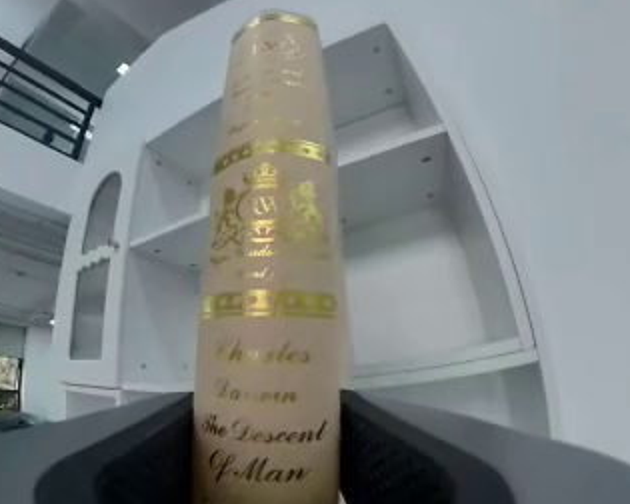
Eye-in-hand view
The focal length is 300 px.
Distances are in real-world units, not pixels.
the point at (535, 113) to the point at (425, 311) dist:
0.51m
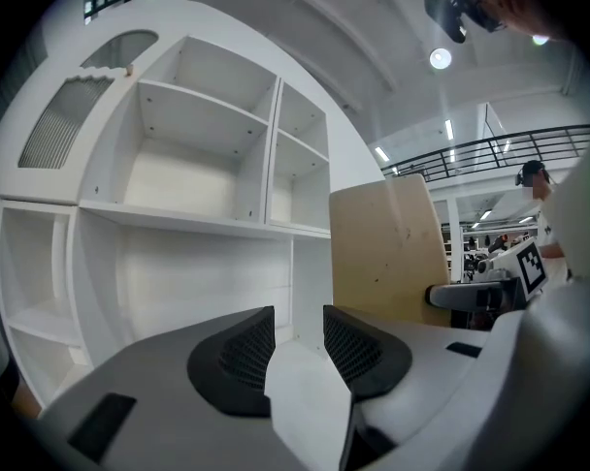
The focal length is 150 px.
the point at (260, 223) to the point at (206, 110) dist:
0.37m
